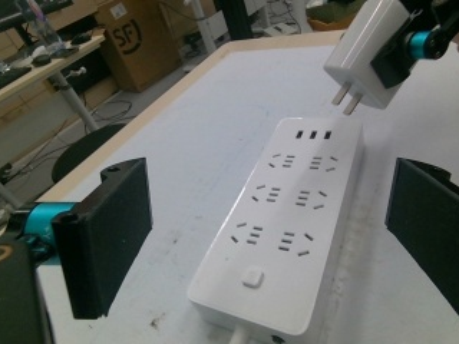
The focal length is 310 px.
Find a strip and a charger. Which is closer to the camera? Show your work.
Strip: at (289, 221), depth ≈ 23.5 cm
Charger: at (367, 49), depth ≈ 18.2 cm
Compare the depths: 18.2 < 23.5
Closer to the camera: charger
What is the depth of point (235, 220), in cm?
25.1
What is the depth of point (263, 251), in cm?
22.1
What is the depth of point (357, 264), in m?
0.225
